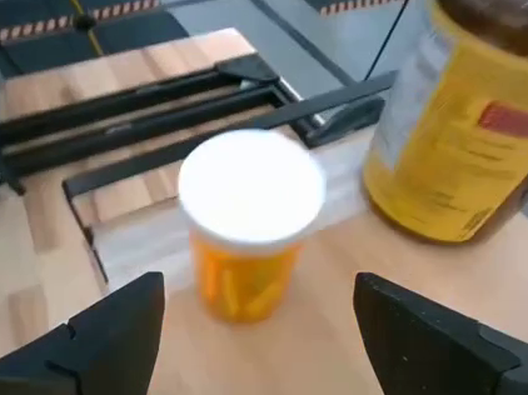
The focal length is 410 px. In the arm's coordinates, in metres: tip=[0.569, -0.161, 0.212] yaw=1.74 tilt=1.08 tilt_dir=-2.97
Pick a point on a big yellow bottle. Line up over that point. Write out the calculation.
Big yellow bottle: pixel (504, 115)
Where the gripper would land: (256, 369)
Offset right in the picture ~ 0.079 m
Offset up in the picture ~ 0.051 m
Picture right, in the arm's axes = (cos(yaw), sin(yaw)) = (cos(1.74), sin(1.74)) = (-0.168, 0.986)
Picture up, in the arm's axes = (-sin(yaw), cos(yaw)) = (-0.986, -0.168)
Move = offset right * picture right + offset up * picture up = 0.079 * (-0.168, 0.986) + 0.051 * (-0.986, -0.168) = (-0.064, 0.069) m
New position = tip + move = (0.569, -0.161) + (-0.064, 0.069) = (0.505, -0.092) m
Length of the move = sqrt((-0.064)**2 + 0.069**2) = 0.094 m
Lined up to begin with (within 0.02 m)? 0.094 >= 0.02, so no
